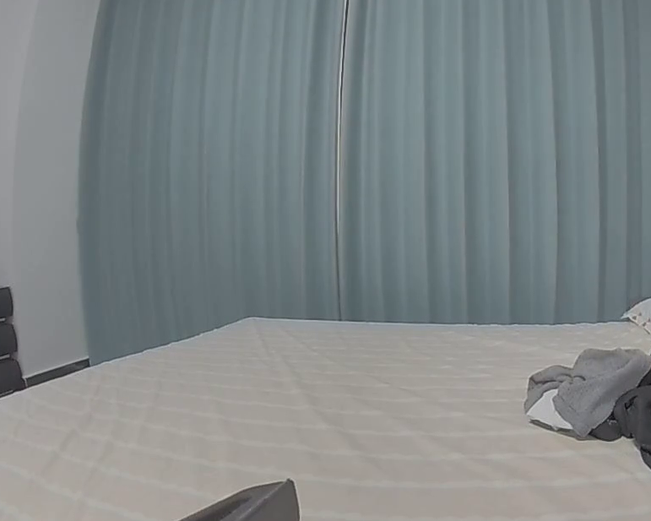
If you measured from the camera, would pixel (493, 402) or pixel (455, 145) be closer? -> Going with pixel (493, 402).
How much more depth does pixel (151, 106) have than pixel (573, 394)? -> Estimated 1834 mm.
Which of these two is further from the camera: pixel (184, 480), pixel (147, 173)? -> Pixel (147, 173) is deeper.
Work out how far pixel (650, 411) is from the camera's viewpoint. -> Its depth is about 510 mm.
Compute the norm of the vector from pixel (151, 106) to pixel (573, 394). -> Approximately 2507 mm.
